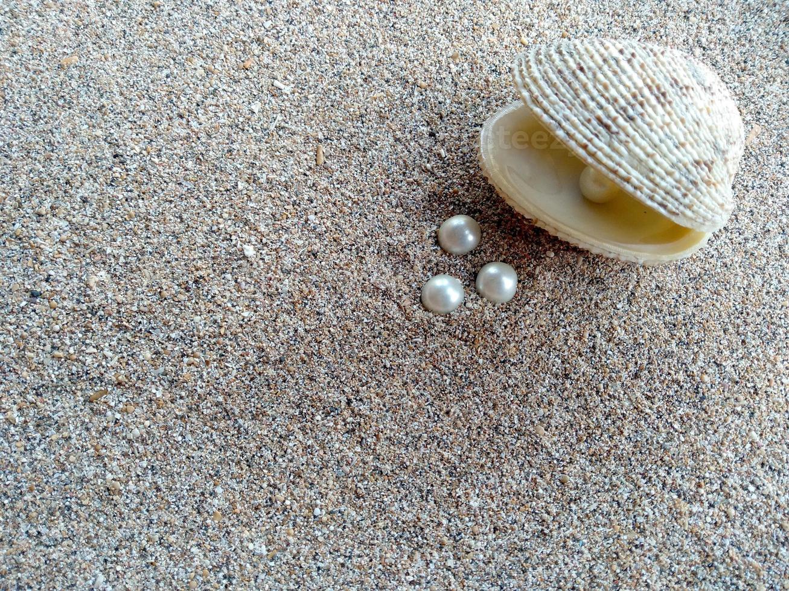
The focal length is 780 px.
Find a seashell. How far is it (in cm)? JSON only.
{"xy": [617, 148], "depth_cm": 14.0}
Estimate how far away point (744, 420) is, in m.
0.153
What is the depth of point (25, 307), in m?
0.152
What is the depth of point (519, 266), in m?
0.160
